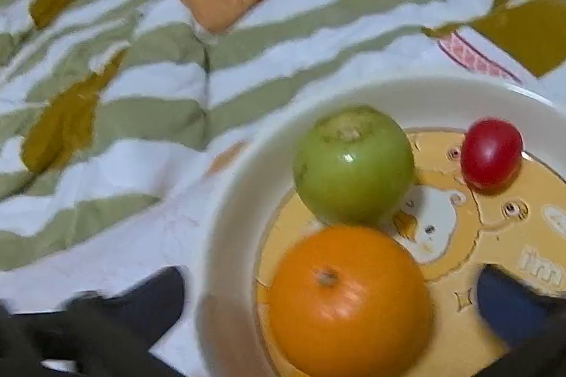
Suppose wrapping paper unrolled sideways across the frame reached the green apple first and the red tomato-like fruit at (491, 144) second. Which edge, right or left, did it start at?
=> Left
Reading this photo right to left, which comes first, the red tomato-like fruit at (491, 144) or the large orange at (347, 300)?
=> The red tomato-like fruit
